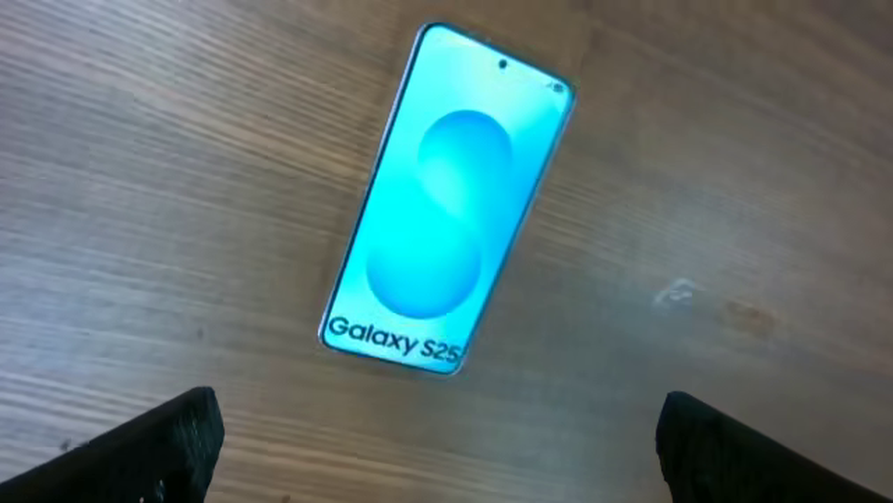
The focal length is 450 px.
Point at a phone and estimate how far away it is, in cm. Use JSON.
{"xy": [482, 105], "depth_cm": 18.3}
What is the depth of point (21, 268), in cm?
17.6
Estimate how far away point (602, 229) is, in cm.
22.2
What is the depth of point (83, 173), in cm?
17.0
